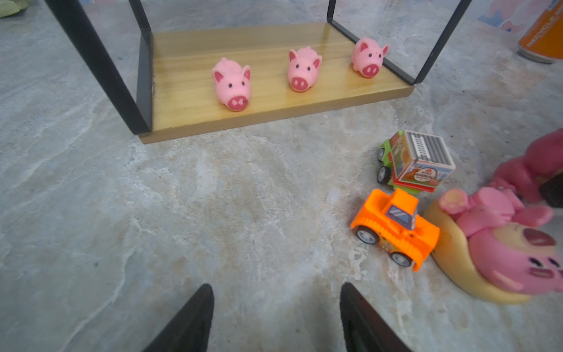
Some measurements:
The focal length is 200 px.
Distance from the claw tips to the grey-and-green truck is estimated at 11.0 cm.
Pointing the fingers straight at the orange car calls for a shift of 7.0 cm right and 1.3 cm up.
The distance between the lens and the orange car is 11.4 cm.
